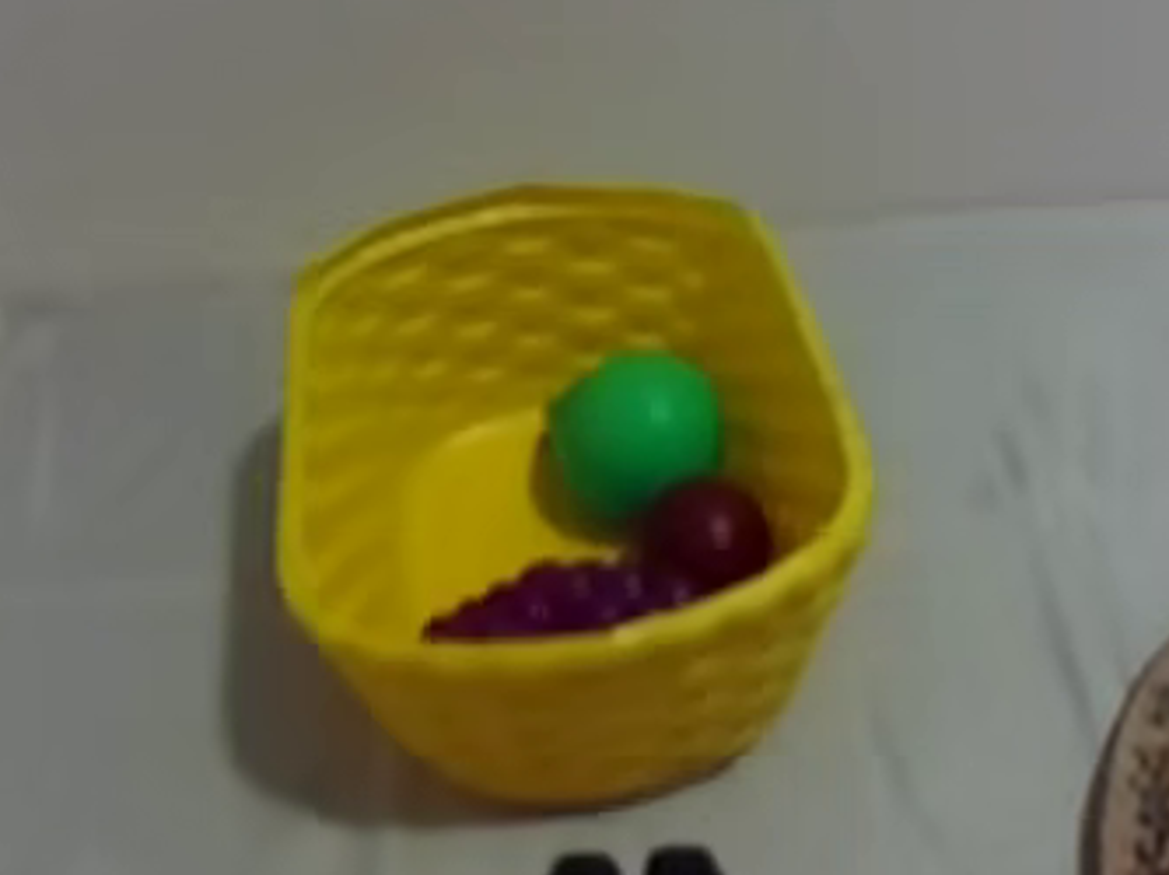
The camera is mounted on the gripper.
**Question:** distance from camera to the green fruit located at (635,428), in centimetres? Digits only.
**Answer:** 52.0

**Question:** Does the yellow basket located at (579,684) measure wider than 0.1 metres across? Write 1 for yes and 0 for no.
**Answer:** 1

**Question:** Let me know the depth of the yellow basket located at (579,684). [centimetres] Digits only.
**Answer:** 38.3

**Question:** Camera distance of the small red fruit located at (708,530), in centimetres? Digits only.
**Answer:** 49.9

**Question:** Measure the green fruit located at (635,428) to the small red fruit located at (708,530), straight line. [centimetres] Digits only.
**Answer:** 5.2

